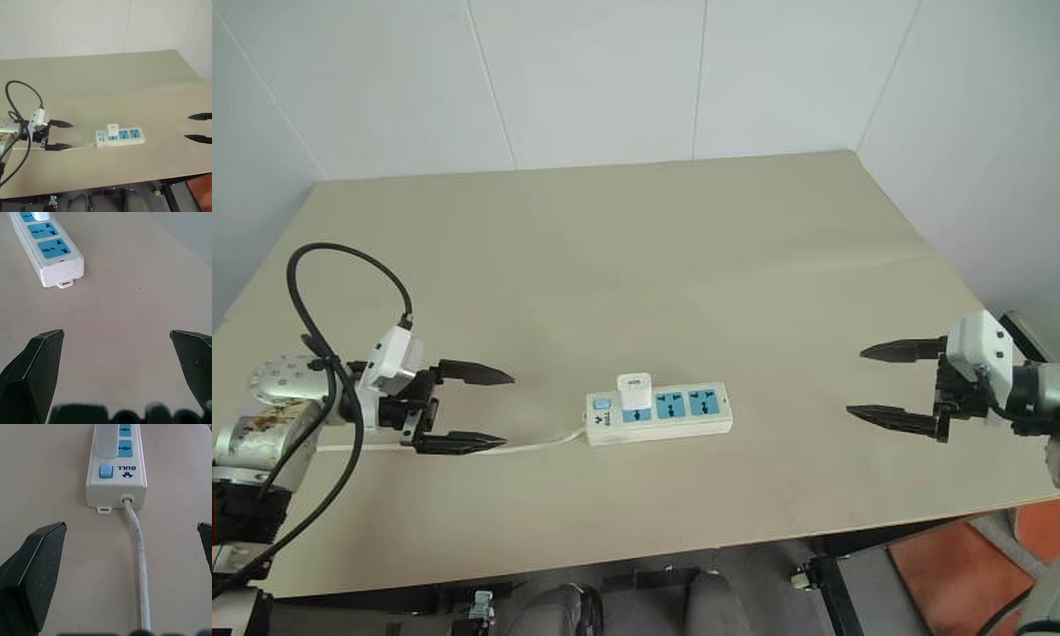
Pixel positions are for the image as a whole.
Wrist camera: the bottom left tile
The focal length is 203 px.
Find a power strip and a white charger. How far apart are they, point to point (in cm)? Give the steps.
Power strip: pixel (127, 487), depth ≈ 18.7 cm
White charger: pixel (106, 426), depth ≈ 18.3 cm
Gap in the image plane ≈ 5.8 cm
Depth gap = 18.7 - 18.3 = 0.4 cm
Distance = √(gap in the image plane² + depth gap²) = √(5.8² + 0.4²) = 5.8 cm
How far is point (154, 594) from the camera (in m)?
0.163
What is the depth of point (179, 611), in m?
0.155
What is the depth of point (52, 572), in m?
0.084
